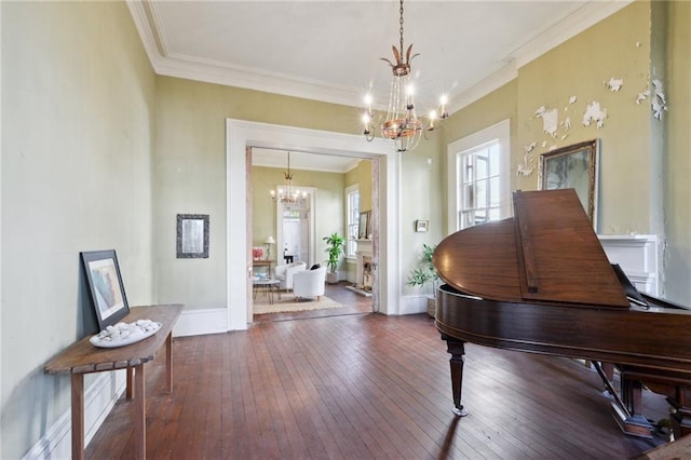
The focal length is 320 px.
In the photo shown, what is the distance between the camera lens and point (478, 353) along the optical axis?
3.63m

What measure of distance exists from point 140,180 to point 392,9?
323 centimetres

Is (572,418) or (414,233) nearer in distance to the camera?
(572,418)

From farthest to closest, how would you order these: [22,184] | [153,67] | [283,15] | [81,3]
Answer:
[153,67], [283,15], [81,3], [22,184]

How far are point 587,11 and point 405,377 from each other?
4.12 metres

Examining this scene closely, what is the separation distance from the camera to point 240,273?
4.57 meters

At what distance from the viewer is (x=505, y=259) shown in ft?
6.77

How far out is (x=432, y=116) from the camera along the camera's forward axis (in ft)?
9.96

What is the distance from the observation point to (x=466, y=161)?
5.41m

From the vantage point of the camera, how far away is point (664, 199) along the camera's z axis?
2.85m

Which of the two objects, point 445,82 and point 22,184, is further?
point 445,82

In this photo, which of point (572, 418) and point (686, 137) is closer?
point (572, 418)

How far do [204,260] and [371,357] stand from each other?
2619 millimetres

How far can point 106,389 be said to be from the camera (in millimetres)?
2355

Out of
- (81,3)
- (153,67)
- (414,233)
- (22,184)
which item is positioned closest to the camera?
(22,184)

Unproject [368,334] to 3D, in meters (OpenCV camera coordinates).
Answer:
(0.32, 1.45, 4.41)

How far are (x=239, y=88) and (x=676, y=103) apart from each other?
16.2 feet

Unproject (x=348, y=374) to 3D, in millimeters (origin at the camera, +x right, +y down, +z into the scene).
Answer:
(26, 1398, 3078)

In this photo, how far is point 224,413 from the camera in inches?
93.6

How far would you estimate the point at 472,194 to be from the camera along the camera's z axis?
528 centimetres

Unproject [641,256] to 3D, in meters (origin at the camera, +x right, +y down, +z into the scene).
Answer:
(2.63, 0.23, 2.82)

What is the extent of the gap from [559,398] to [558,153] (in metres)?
2.58

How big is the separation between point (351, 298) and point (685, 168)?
5567 mm
